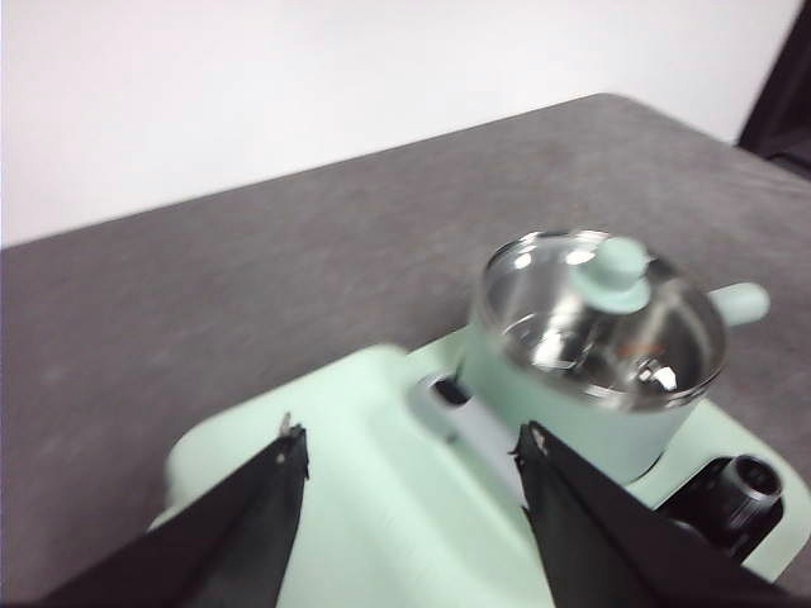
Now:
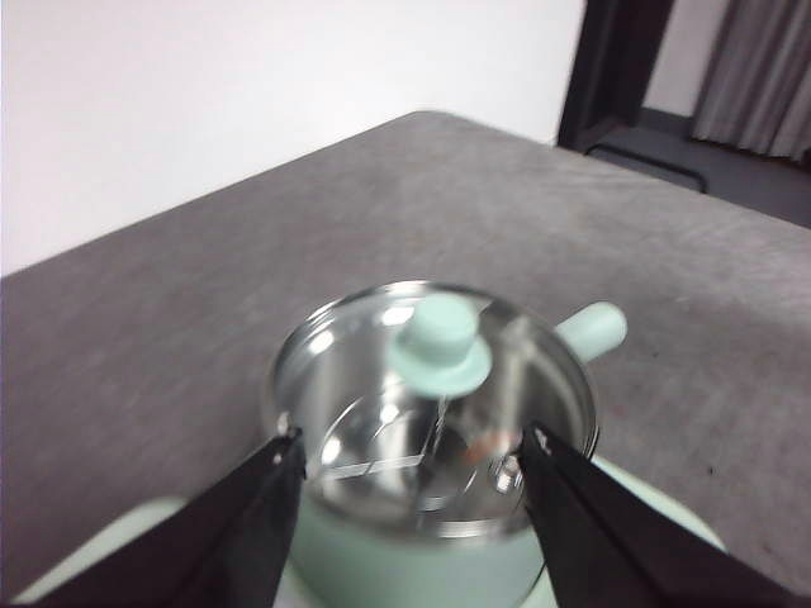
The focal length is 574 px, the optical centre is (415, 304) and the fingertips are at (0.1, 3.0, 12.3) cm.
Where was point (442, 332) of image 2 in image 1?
[620, 263]
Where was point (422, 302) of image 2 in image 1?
[607, 242]
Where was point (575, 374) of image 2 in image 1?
[714, 322]
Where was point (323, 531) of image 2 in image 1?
[508, 374]
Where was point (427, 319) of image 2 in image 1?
[610, 253]
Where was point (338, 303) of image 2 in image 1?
[540, 234]
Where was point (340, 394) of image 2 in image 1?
[522, 305]
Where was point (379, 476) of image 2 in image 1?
[539, 369]
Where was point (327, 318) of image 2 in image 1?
[532, 243]
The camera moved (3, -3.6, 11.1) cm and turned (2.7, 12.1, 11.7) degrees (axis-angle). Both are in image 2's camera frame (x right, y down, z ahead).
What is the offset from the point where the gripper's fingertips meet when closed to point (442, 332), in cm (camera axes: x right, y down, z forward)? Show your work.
Same point in image 1: (620, 263)
Lens distortion: small
Without the rotation = (620, 263) rotated by (-2.7, -12.1, -11.7) degrees = (482, 265)
Disparity in y = 265 - 332 = -67 px
Pixels from centre = 265 - 304 = -39 px
Depth = (focal length * move down - pixels from centre * move ahead) / disparity = (574 * (-3.6) - (-39) * 11.1) / (-67) = (-2066.4 - (-432.9)) / (-67) = -1633.5 / (-67) = 24.4 cm
Right of the camera = (x - centre x) * depth / focal length = (442 - 415) * 24.4 / 574 = 1.1 cm
Down from the camera = (y - centre y) * depth / focal length = (332 - 304) * 24.4 / 574 = 1.2 cm
Offset = (right, down, depth) - fingertips = (1.1, 1.2, 24.4) - (0.1, 3.0, 12.3) = (1.0, -1.8, 12.1) cm
Between the fingers? no
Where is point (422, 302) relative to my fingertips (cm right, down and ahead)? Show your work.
Same point in image 1: (607, 242)
Lens distortion: small
Without the rotation = (607, 242) rotated by (-2.7, -12.1, -11.7) degrees = (467, 247)
Disparity in y = 247 - 302 = -55 px
Pixels from centre = 247 - 304 = -57 px
Depth = (focal length * move down - pixels from centre * move ahead) / disparity = (574 * (-3.6) - (-57) * 11.1) / (-55) = (-2066.4 - (-632.7)) / (-55) = -1433.7 / (-55) = 26.1 cm
Right of the camera = (x - centre x) * depth / focal length = (422 - 415) * 26.1 / 574 = 0.3 cm
Down from the camera = (y - centre y) * depth / focal length = (302 - 304) * 26.1 / 574 = -0.1 cm
Offset = (right, down, depth) - fingertips = (0.3, -0.1, 26.1) - (0.1, 3.0, 12.3) = (0.2, -3.1, 13.8) cm
Between the fingers? no
